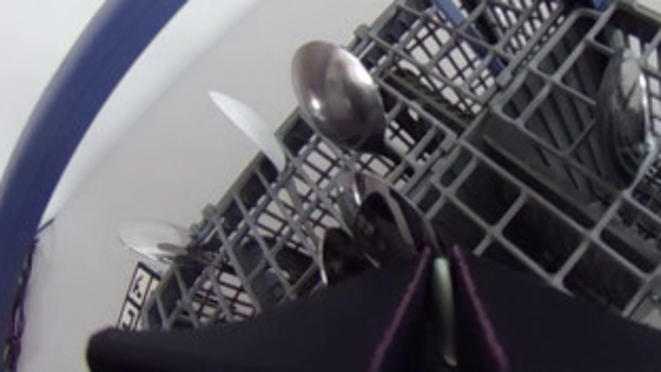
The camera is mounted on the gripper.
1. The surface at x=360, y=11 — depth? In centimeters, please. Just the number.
40.9
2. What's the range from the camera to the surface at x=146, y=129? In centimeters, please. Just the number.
59.0
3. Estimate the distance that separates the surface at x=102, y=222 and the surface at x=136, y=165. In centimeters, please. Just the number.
9.0
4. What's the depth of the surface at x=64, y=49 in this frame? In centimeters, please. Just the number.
53.3
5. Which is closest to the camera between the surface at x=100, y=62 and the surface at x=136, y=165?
surface at x=100, y=62
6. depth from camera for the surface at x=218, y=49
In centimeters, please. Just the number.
55.7
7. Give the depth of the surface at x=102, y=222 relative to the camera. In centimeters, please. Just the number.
57.4
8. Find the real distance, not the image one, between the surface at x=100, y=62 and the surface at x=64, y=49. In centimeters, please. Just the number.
57.0
